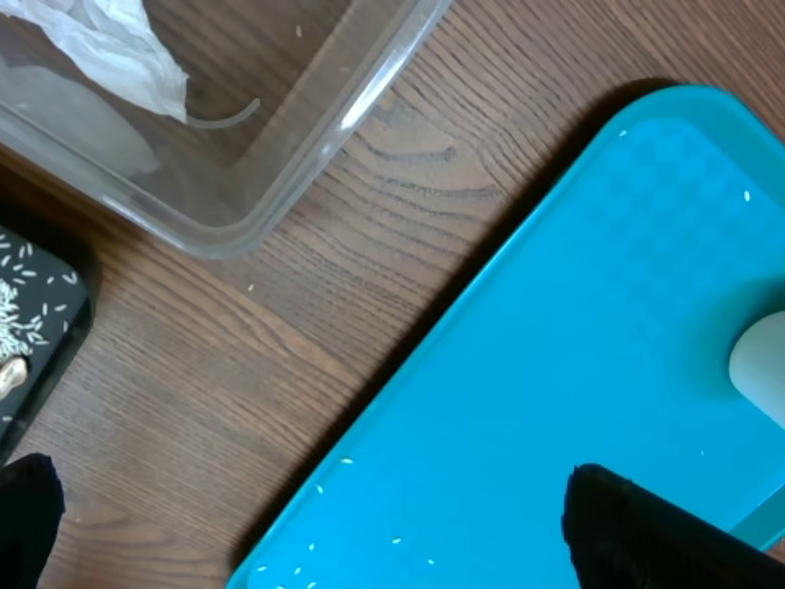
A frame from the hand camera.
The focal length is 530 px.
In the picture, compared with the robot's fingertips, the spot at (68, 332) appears higher.
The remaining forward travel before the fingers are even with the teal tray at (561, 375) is 184 millimeters.
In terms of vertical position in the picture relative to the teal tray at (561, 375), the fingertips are further down.
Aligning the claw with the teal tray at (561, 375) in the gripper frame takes 143 millimeters to the right and 104 millimeters down.
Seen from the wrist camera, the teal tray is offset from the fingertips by 143 millimeters to the right.
